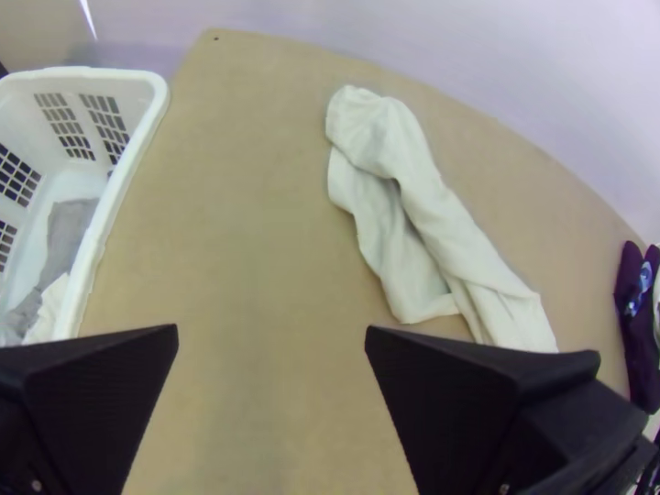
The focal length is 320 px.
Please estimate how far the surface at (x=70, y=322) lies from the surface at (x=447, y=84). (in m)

0.695 m

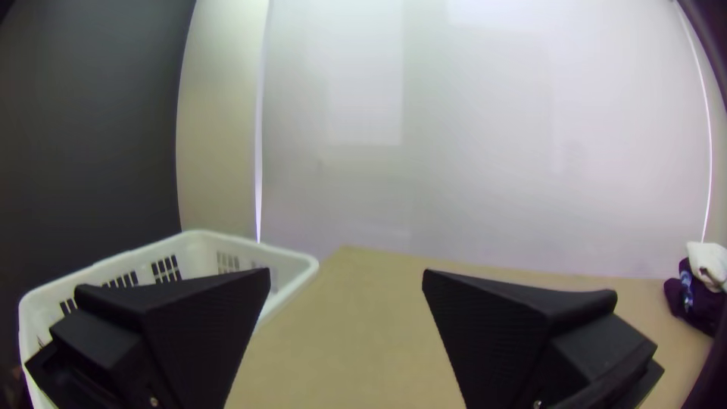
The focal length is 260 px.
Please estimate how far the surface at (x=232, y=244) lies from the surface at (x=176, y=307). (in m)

0.578 m

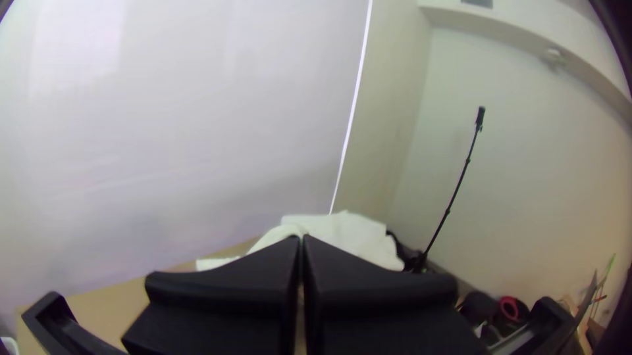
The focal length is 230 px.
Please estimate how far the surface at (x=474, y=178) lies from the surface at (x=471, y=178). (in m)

0.029 m

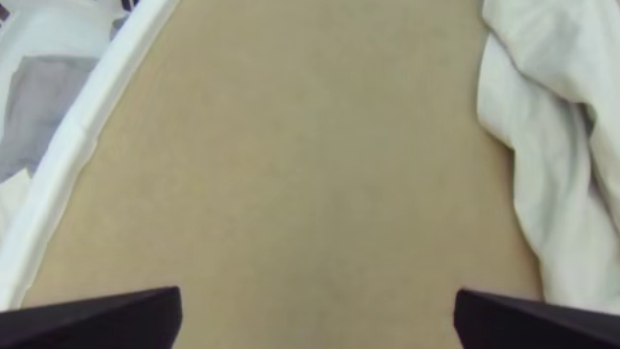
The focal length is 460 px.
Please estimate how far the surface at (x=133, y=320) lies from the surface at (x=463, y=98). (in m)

0.253 m

